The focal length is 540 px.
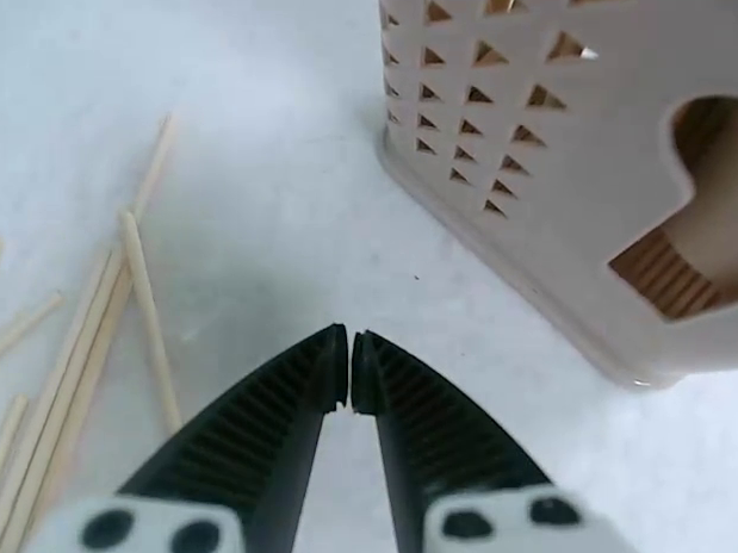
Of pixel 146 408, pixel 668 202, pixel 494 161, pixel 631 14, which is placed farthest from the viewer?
pixel 146 408

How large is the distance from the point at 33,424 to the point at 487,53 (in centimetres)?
19.6

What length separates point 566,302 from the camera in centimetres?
18.6

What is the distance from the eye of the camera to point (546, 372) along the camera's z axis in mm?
197

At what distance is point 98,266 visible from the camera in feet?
0.71

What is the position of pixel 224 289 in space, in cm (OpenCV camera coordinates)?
(-5.6, 0.5, 21.0)

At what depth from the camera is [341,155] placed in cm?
22.4

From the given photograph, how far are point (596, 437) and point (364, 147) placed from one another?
14.1 cm

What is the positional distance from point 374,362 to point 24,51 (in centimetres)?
23.8

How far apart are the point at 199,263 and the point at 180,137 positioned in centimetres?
5.8

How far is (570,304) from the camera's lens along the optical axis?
185 millimetres

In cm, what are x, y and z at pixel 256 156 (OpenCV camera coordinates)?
(-4.7, -5.0, 22.6)

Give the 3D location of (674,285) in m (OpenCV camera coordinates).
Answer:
(0.078, 0.002, 0.139)

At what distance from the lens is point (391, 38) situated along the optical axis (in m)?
0.15

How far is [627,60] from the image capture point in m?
0.09

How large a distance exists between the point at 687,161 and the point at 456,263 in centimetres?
10.7

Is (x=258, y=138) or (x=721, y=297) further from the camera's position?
(x=258, y=138)

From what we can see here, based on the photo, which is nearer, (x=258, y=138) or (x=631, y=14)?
(x=631, y=14)

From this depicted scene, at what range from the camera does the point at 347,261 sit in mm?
211

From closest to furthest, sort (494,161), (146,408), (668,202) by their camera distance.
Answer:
(668,202) → (494,161) → (146,408)

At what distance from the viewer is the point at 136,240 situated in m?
0.22

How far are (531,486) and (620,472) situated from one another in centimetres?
12.5

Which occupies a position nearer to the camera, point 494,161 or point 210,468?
point 210,468
